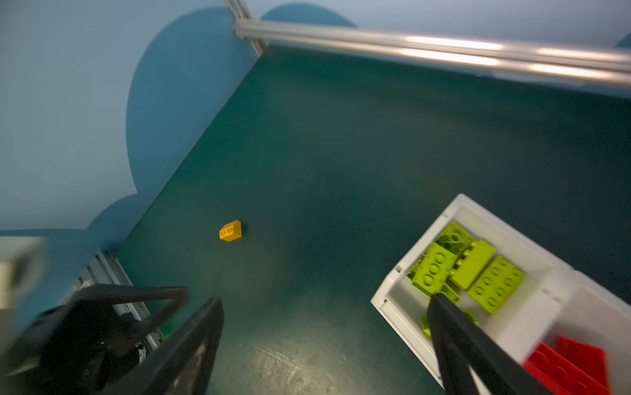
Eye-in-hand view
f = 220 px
Q1. which way from the jaws is the green bin at (398, 323) in the image, right or left?
[a] right
[b] left
A1. a

Q2. From the gripper, is the green legos at (495, 283) toward the right or left edge of the image?
[a] left
[b] right
A2. b

Q3. Does 2.4 inches of forward motion undershoot the green bin at (398, 323), in terms of where the gripper's fingertips end up?
[a] No
[b] Yes
A3. b

